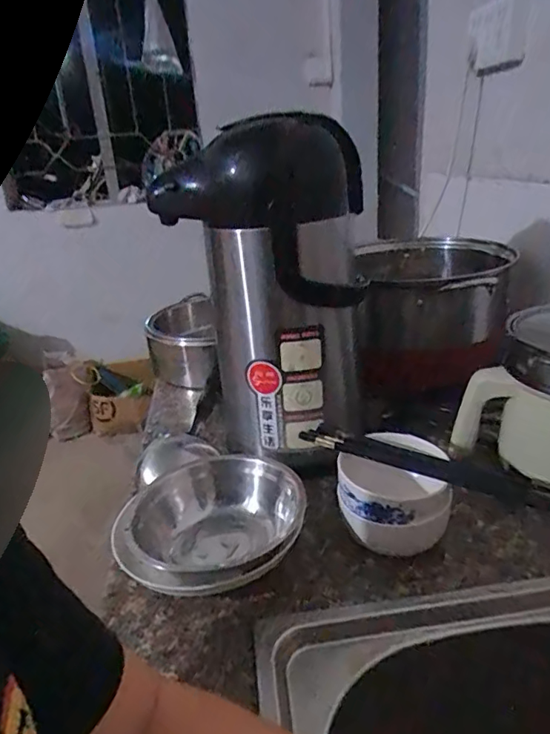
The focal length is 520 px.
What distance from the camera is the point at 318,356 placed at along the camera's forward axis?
56.3 centimetres

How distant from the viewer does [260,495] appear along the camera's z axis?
0.538 metres

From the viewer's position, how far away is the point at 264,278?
1.807 ft

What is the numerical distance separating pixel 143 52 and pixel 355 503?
1.996m

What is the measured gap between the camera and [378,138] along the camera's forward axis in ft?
6.872

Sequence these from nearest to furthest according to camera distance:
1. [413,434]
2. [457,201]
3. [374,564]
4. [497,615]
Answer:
[497,615] < [374,564] < [413,434] < [457,201]

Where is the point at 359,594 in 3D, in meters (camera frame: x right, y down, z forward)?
(0.072, 0.196, 0.450)

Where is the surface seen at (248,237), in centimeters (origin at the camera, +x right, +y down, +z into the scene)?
(-2.7, -13.3, 54.0)

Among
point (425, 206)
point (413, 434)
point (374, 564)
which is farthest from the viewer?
point (425, 206)

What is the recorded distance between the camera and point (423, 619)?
1.404 ft

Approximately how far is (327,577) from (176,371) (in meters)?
0.514

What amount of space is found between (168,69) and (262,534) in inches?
77.26

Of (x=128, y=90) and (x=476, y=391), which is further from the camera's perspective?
(x=128, y=90)

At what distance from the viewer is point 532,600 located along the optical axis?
0.430 m

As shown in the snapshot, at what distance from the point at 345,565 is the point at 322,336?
0.751 ft

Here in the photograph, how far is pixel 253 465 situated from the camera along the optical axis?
0.550m

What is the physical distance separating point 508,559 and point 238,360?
334 millimetres

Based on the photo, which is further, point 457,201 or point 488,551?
point 457,201

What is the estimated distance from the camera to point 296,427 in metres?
0.590

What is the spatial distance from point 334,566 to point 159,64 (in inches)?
79.35

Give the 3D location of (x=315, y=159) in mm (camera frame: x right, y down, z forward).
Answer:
(40, -207, 524)

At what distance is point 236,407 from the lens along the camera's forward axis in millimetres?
622

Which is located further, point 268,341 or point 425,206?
point 425,206
